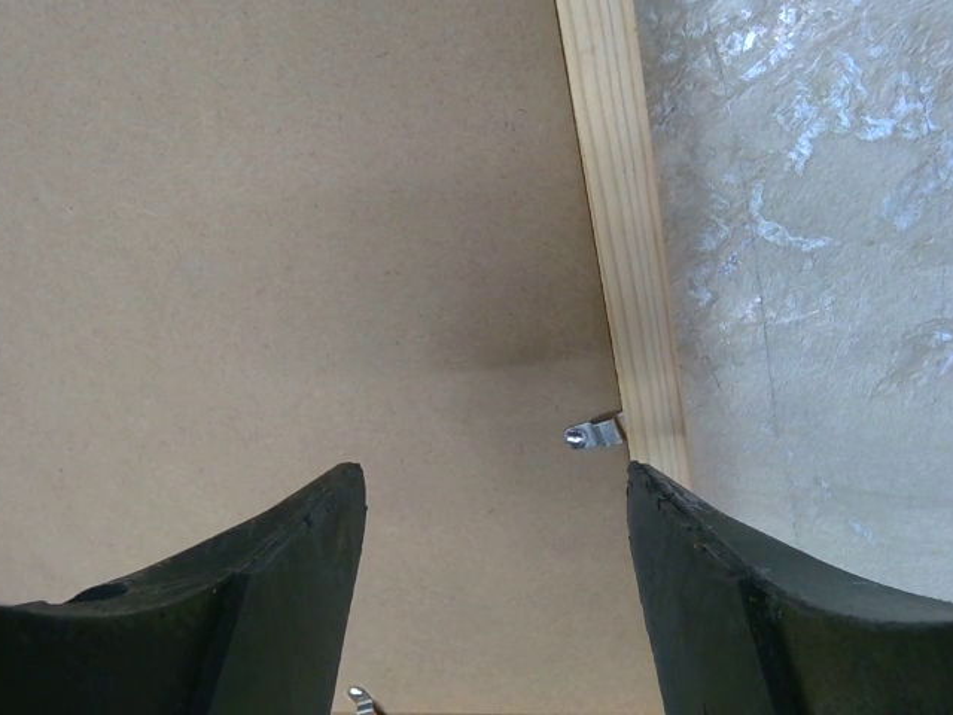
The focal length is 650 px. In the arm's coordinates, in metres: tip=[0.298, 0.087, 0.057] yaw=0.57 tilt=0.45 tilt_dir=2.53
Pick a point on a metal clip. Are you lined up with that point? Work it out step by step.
Metal clip: pixel (599, 432)
Spot straight below the gripper: (523, 399)
Gap right in the picture ≈ 0.022 m
Gap up in the picture ≈ -0.006 m
Picture right, in the arm's axes = (cos(yaw), sin(yaw)) = (cos(0.57), sin(0.57)) = (0.842, 0.540)
Picture up, in the arm's axes = (-sin(yaw), cos(yaw)) = (-0.540, 0.842)
Move = gap right × picture right + gap up × picture up = 0.022 × (0.842, 0.540) + (-0.006) × (-0.540, 0.842) = (0.022, 0.007) m
Goal = tip + move = (0.298, 0.087) + (0.022, 0.007) = (0.320, 0.094) m
Distance to move = √(0.022² + 0.007²) = 0.023 m
Lined up (within 0.02 m)? 0.023 ≥ 0.02, so no
